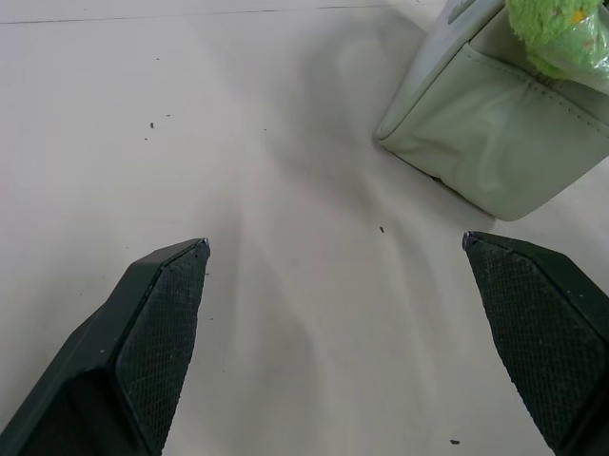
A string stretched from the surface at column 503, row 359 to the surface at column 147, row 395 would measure 75 millimeters.
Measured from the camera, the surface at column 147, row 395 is 64 millimeters away.
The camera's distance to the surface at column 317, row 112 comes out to 222 millimeters.
